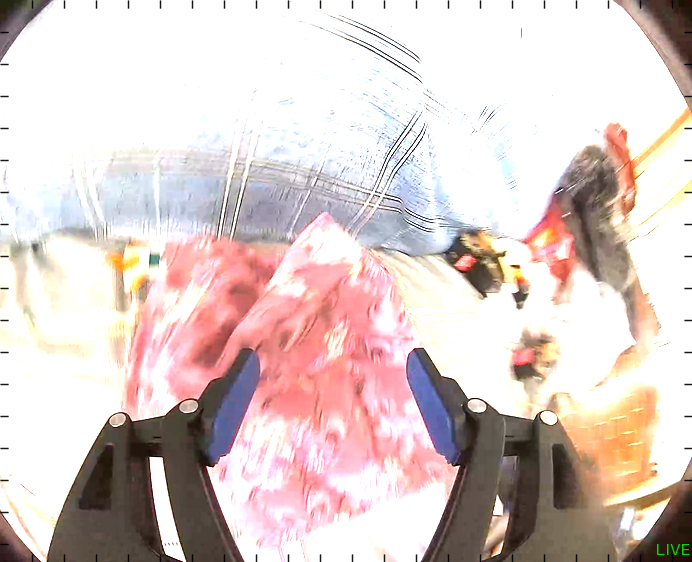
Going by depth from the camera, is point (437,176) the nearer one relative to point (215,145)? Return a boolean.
False
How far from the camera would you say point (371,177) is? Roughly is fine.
284 millimeters.
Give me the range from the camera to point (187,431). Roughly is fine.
61 millimeters.
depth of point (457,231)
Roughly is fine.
428 millimeters.
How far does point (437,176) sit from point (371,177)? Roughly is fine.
101 millimeters.
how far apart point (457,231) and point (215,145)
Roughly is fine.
397 millimeters.
